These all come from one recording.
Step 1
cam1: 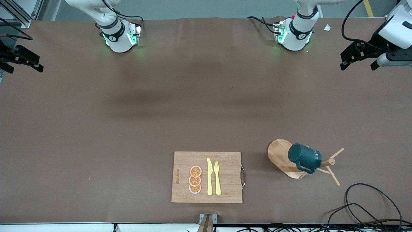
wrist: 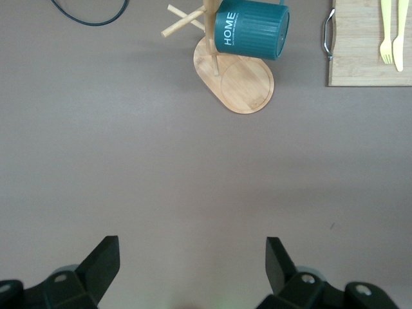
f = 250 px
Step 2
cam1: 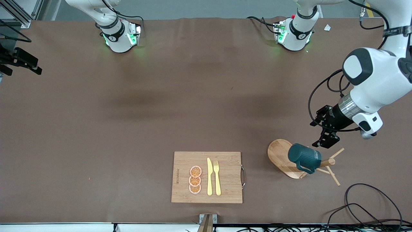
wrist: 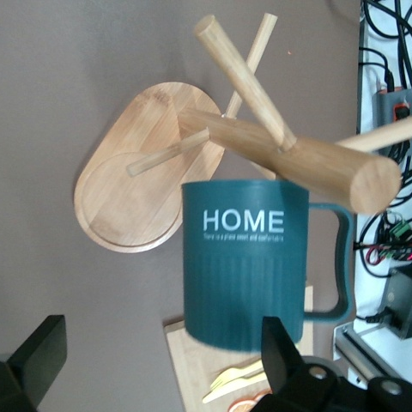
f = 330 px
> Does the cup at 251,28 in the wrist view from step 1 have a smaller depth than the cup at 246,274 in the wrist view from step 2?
no
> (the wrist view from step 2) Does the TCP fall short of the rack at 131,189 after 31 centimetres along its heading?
no
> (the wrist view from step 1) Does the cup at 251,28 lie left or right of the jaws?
right
